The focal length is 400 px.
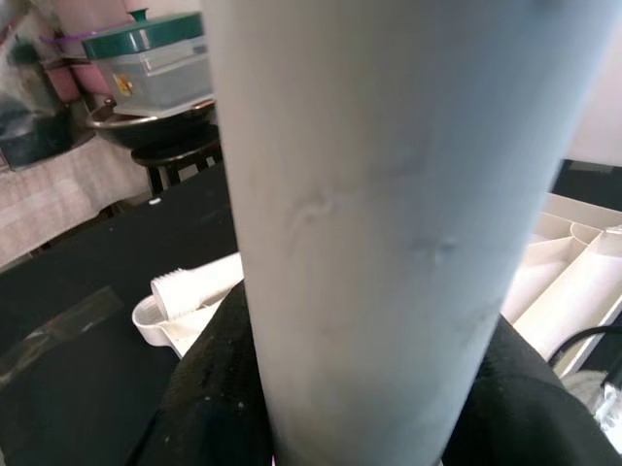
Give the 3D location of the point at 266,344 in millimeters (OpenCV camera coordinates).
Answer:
(-7, 16, 59)

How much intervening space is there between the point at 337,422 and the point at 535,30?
0.175 ft

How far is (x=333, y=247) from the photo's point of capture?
49 mm

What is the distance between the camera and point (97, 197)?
1.002 meters

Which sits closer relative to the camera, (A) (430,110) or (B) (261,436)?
(A) (430,110)

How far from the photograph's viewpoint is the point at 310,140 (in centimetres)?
4.3

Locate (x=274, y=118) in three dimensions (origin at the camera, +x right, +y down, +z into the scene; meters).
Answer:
(-0.004, -0.013, 0.044)

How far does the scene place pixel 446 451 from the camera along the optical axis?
0.205 ft

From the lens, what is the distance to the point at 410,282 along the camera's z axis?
5.0 centimetres

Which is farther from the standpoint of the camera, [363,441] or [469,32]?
[363,441]

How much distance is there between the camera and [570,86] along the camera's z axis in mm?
41

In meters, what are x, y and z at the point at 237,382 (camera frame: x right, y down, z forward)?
(-0.012, 0.023, 0.060)

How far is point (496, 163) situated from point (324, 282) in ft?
0.083

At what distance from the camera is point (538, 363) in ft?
0.209

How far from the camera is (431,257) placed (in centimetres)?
4.8

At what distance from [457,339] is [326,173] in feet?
0.106

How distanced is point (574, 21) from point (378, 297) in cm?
3.6

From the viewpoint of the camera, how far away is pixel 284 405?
0.060m

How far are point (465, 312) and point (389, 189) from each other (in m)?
0.023
